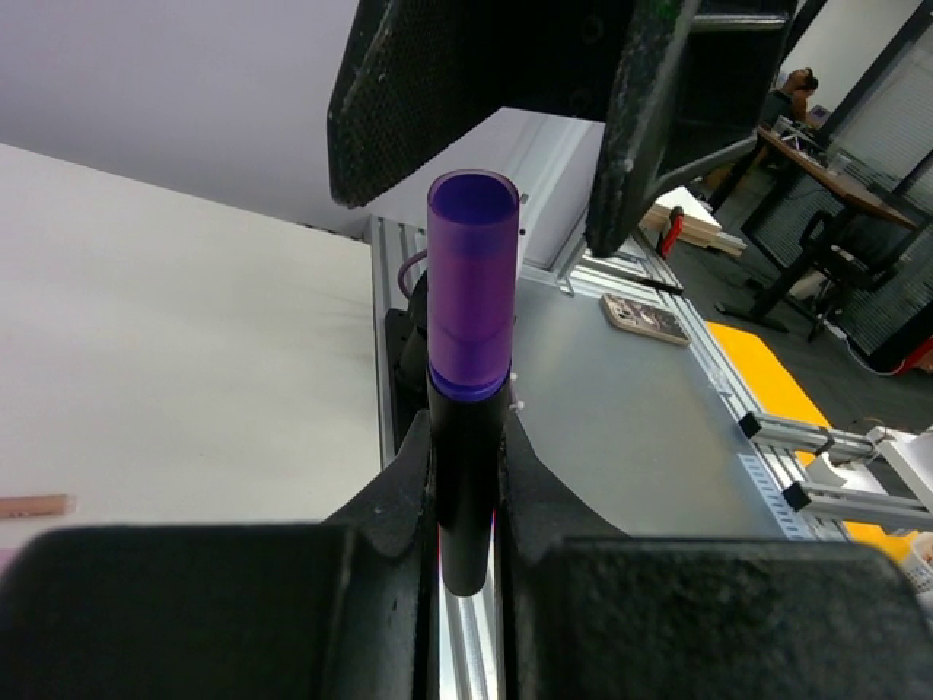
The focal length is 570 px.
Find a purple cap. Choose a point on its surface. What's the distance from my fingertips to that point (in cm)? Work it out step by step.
Where the fingertips would meet: pixel (468, 423), depth ≈ 14.9 cm
Purple cap: pixel (471, 203), depth ≈ 8.8 cm
Ahead = object depth - fingertip depth = 8.8 - 14.9 = -6.1 cm
Right of the fingertips ≈ 0.1 cm
Down from the fingertips ≈ -4.1 cm
Distance = sqrt(ahead^2 + right^2 + down^2) = sqrt((-6.1)^2 + 0.1^2 + (-4.1)^2) = 7.4 cm
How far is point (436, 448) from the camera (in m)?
0.116
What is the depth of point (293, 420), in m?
0.478
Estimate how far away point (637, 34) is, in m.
0.073
